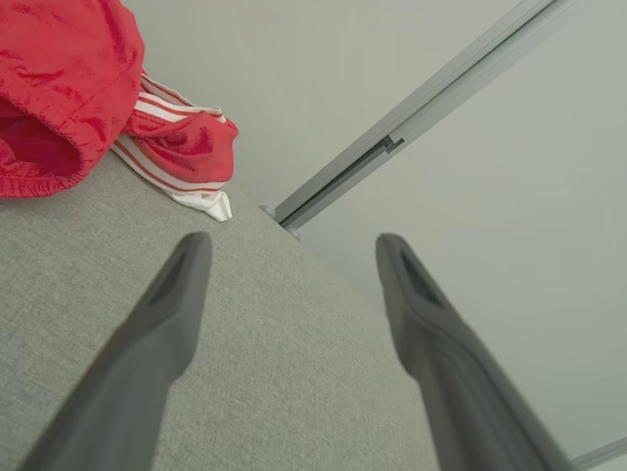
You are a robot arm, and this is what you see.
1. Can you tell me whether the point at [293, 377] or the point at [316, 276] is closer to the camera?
point at [293, 377]
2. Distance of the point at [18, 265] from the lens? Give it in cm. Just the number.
21.9
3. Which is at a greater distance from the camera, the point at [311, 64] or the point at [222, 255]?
point at [311, 64]
